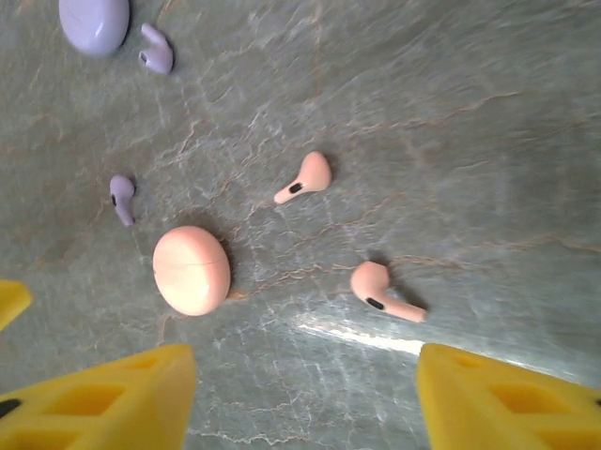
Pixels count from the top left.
Q1. Estimate how much forward motion is left before the fingertips draw level with the lilac earbud near (157, 56).
[a] 2.6 inches
[b] 5.6 inches
A1. b

Q2. how much sideways and how much vertical for the gripper to target the lilac earbud near (157, 56)
[a] 3.1 inches to the left, 2.6 inches up
[b] 3.1 inches to the right, 2.6 inches down
[c] 3.1 inches to the right, 2.6 inches up
[d] 3.1 inches to the left, 2.6 inches down
A2. a

Q3. how far the round lilac case near (95, 25) from gripper fingers
[a] 4.5 inches
[b] 8.5 inches
A3. b

